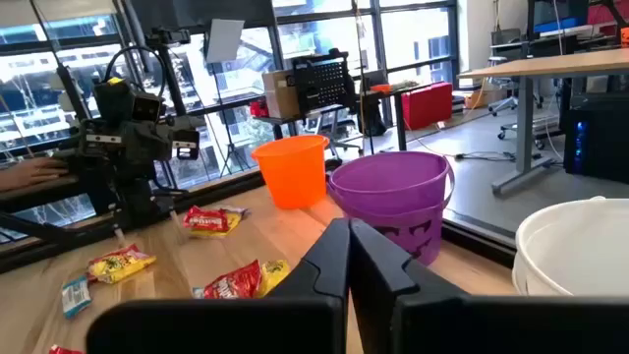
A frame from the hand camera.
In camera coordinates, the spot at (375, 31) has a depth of 4.40 metres.
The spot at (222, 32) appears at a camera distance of 2.26 metres.
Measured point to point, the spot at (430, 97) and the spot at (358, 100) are 1.56 metres apart.
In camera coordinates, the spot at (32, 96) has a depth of 2.98 metres.
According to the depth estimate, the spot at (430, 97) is 3.95 metres from the camera.
